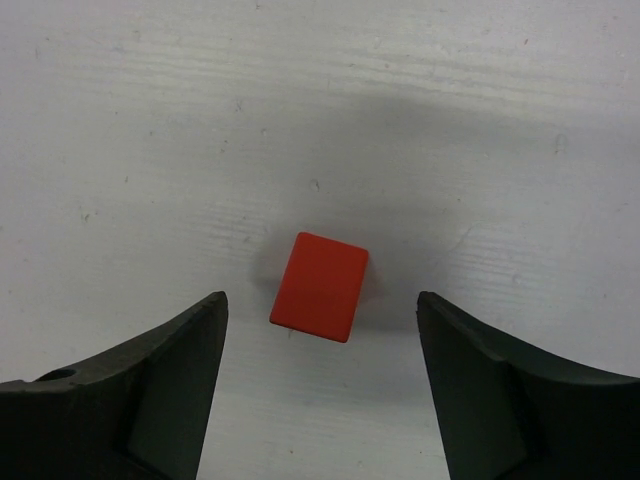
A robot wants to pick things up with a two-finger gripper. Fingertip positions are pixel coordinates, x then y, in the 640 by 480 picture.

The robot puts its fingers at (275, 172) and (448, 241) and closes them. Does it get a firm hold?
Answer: No

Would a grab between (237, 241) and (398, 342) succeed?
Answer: Yes

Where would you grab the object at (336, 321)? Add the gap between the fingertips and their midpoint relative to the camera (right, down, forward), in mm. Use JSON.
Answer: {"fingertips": [[241, 261], [398, 324]], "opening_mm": 66, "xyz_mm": [-3, 18, 153]}

